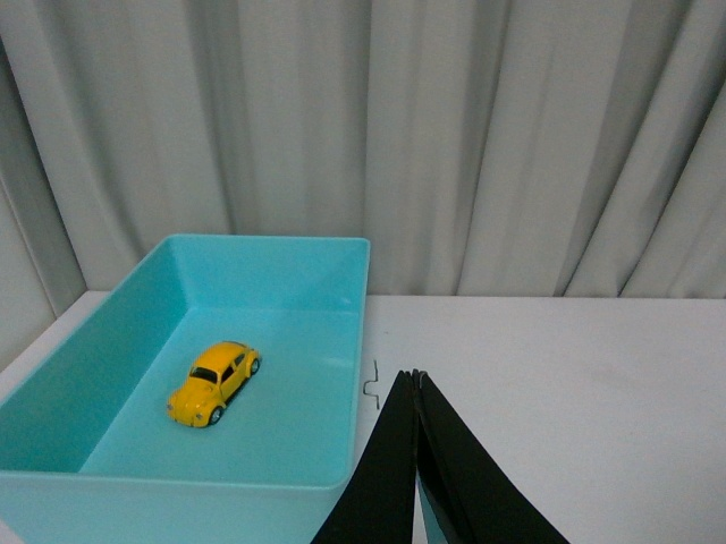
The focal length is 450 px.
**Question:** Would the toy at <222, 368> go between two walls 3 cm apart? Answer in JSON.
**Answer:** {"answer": false}

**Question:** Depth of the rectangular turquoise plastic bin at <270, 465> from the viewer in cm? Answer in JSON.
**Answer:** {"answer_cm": 38.1}

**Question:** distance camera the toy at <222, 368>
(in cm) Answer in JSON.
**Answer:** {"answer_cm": 42.3}

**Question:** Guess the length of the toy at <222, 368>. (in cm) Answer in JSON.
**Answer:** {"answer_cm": 9.1}

